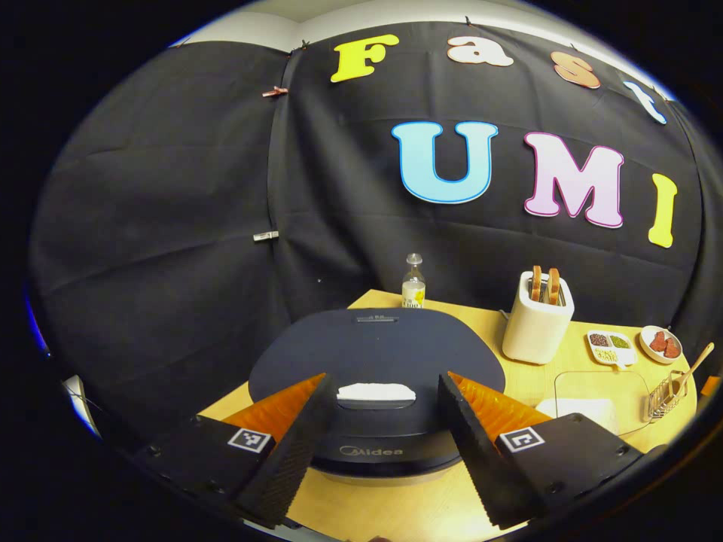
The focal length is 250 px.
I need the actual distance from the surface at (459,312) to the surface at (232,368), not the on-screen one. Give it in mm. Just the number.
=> 886
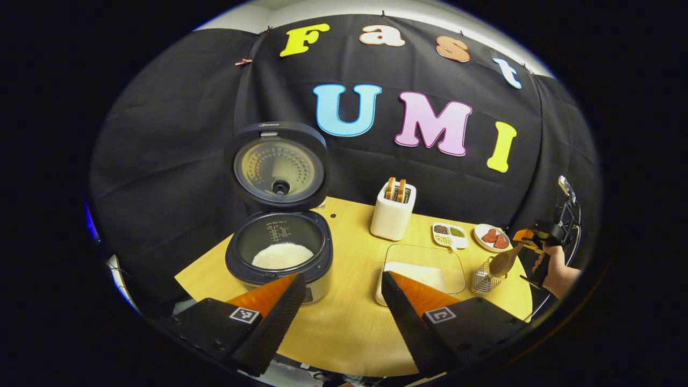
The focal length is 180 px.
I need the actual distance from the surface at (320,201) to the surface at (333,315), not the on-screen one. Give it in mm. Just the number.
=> 323
